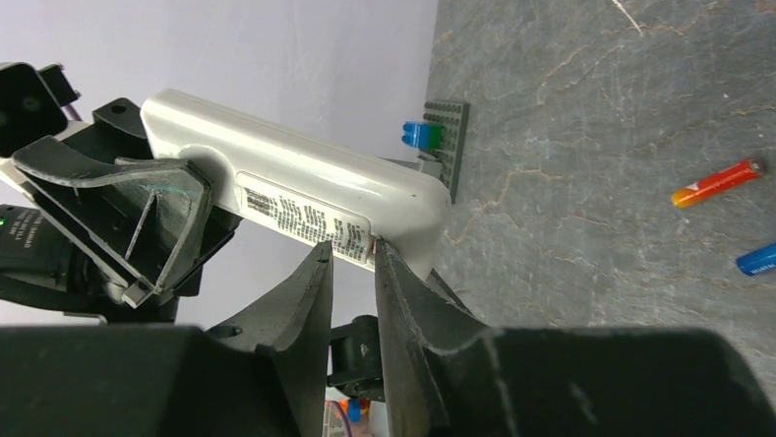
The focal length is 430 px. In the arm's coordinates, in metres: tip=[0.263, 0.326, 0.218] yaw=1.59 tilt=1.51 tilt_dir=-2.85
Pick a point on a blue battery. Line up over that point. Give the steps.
Blue battery: at (756, 262)
Spot straight below the gripper: (363, 251)
Offset right in the picture: about -0.007 m, after correcting for the viewing angle (in raw pixels, the point is right of the landing spot)
Offset up in the picture: about 0.009 m, after correcting for the viewing angle (in raw pixels, the point is below the landing spot)
Picture right, in the arm's axes = (cos(yaw), sin(yaw)) = (cos(1.59), sin(1.59)) = (-0.019, 1.000)
Picture up, in the arm's axes = (-sin(yaw), cos(yaw)) = (-1.000, -0.019)
Move = offset right * picture right + offset up * picture up = -0.007 * (-0.019, 1.000) + 0.009 * (-1.000, -0.019) = (-0.009, -0.007) m
Goal = tip + move = (0.263, 0.326) + (-0.009, -0.007) = (0.254, 0.319) m
Distance to move = sqrt((-0.009)^2 + (-0.007)^2) = 0.011 m
Lined up before the move (within 0.02 m)? 0.011 < 0.02, so yes
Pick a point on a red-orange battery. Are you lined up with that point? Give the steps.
Red-orange battery: at (748, 170)
Spot straight below the gripper: (363, 251)
Offset right in the picture: about 0.005 m
Offset up in the picture: about 0.052 m
Picture right, in the arm's axes = (cos(yaw), sin(yaw)) = (cos(1.59), sin(1.59)) = (-0.019, 1.000)
Picture up, in the arm's axes = (-sin(yaw), cos(yaw)) = (-1.000, -0.019)
Move = offset right * picture right + offset up * picture up = 0.005 * (-0.019, 1.000) + 0.052 * (-1.000, -0.019) = (-0.052, 0.004) m
Goal = tip + move = (0.263, 0.326) + (-0.052, 0.004) = (0.211, 0.330) m
Distance to move = sqrt((-0.052)^2 + 0.004^2) = 0.052 m
Lined up (within 0.02 m)? 0.052 >= 0.02, so no
